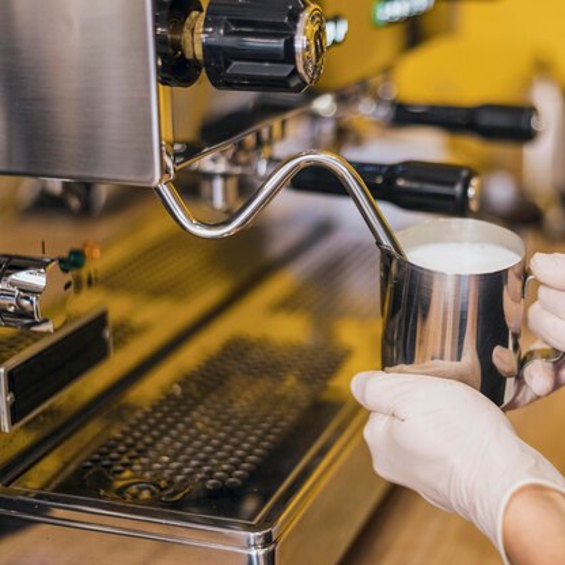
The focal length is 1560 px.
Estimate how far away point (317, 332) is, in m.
1.213
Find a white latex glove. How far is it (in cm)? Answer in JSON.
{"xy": [452, 448], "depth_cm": 93.9}
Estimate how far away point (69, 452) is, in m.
1.013
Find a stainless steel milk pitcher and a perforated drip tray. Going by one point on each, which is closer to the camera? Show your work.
Stainless steel milk pitcher: at (457, 313), depth: about 92.3 cm
Perforated drip tray: at (216, 433), depth: about 104.8 cm
Depths: 92.3 < 104.8
Closer to the camera: stainless steel milk pitcher
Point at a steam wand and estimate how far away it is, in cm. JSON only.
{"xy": [272, 192], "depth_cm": 92.0}
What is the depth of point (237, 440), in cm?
104.1
